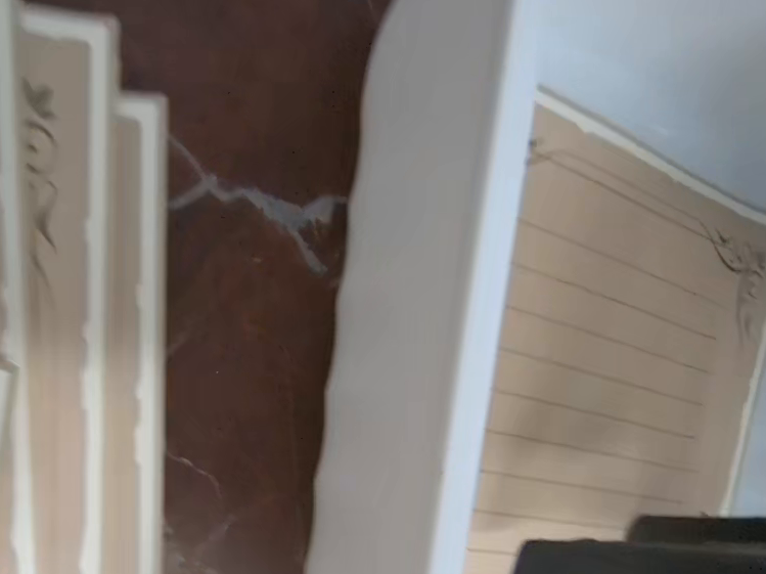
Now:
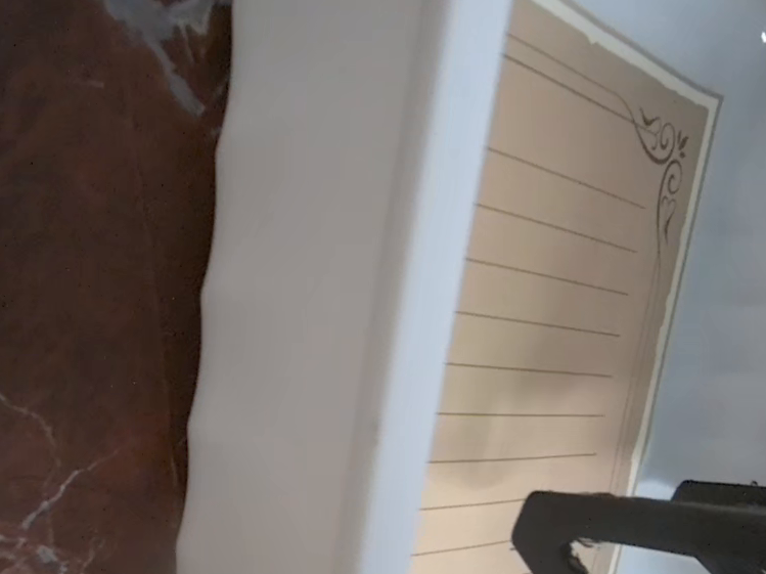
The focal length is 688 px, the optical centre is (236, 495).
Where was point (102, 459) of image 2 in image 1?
[253, 507]
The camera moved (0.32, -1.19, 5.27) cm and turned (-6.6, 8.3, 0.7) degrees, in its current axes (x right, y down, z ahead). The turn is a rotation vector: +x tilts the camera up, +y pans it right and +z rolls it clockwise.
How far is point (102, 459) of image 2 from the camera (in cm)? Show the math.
Match in image 1: (253, 507)
Lens distortion: small
With the camera's turn undone = (253, 507) rotated by (6.6, -8.3, -0.7) degrees = (152, 428)
Disparity in x = 152 − 102 = 50 px
Pixels from centre = 152 − 236 = -84 px
Depth = (focal length × move right − pixels from centre × move ahead) / disparity = (688 × 0.32 − (-84) × 5.27) / 50 = (220.16 − (-442.68)) / 50 = 662.84 / 50 = 13.3 cm
